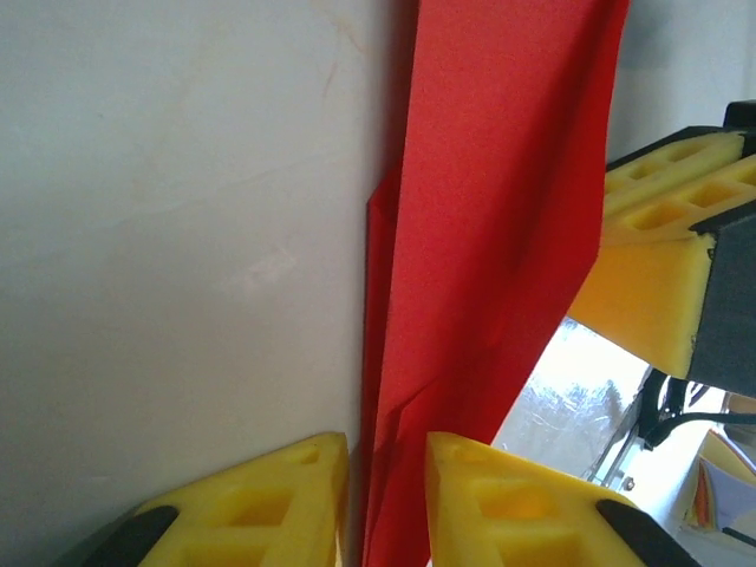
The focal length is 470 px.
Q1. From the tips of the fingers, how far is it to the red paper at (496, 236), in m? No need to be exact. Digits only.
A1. 0.06

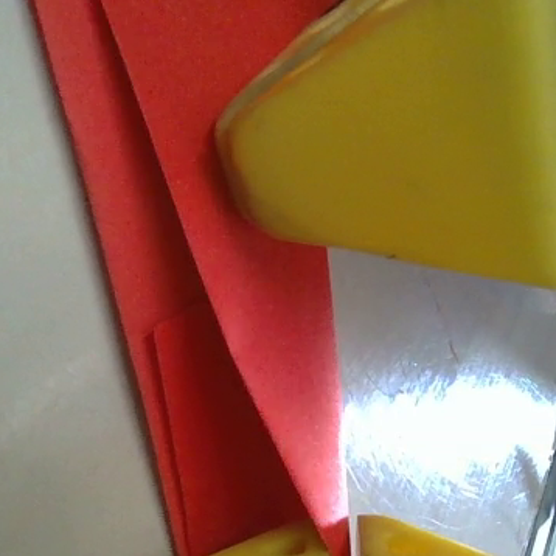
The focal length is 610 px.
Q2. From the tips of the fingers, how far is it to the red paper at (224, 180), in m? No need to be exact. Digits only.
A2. 0.06

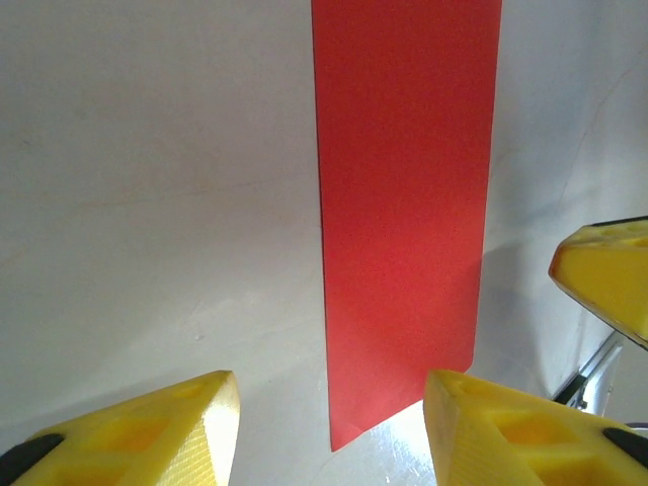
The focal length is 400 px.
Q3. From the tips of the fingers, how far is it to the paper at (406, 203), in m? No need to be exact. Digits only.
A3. 0.09

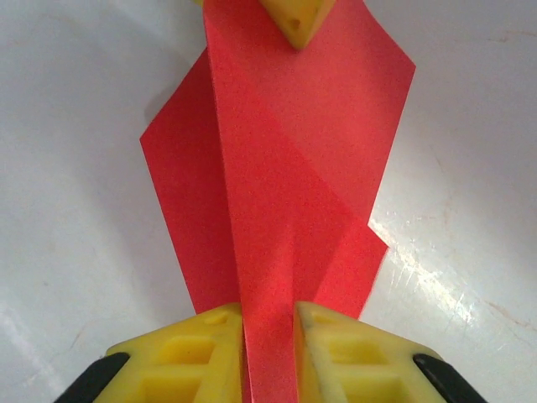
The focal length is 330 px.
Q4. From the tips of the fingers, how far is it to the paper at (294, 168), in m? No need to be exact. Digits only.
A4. 0.06

